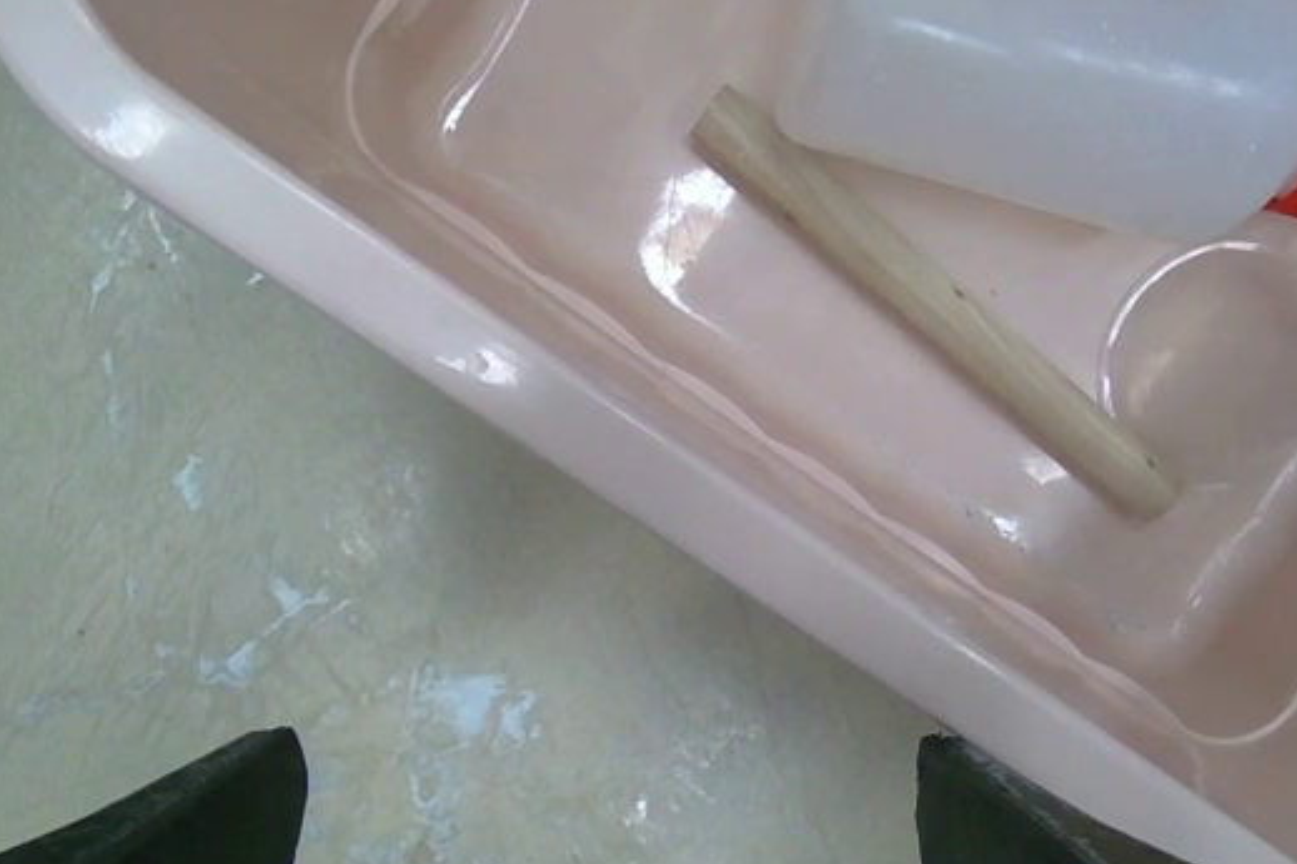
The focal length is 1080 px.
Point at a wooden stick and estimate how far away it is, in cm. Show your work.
Pixel: (774, 171)
Edges: (706, 110), (1165, 509)
Size in pixels = sqrt((1165 - 706)^2 + (509 - 110)^2) = 608 px
Real size ≈ 15.2 cm
Distance from the camera = focal length * real size / size in pixels = 1080 * 15.2 / 608 = 27.0 cm
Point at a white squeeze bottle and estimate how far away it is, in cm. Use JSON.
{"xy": [1150, 103], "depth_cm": 21.3}
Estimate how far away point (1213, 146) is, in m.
0.217
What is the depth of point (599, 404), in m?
0.128
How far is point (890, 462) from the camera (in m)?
0.275
